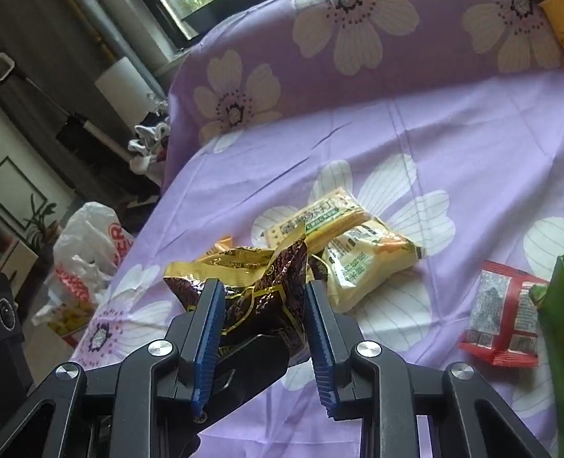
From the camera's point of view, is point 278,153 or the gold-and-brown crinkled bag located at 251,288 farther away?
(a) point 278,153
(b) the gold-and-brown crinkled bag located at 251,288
a

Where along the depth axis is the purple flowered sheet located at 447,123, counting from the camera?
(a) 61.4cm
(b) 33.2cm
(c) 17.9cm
b

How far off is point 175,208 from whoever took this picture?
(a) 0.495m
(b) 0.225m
a

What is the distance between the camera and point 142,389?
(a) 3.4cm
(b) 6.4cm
b

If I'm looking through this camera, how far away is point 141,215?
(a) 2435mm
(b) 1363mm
b

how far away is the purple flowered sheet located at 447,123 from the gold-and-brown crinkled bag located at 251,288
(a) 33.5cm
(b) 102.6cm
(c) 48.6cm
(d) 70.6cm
a

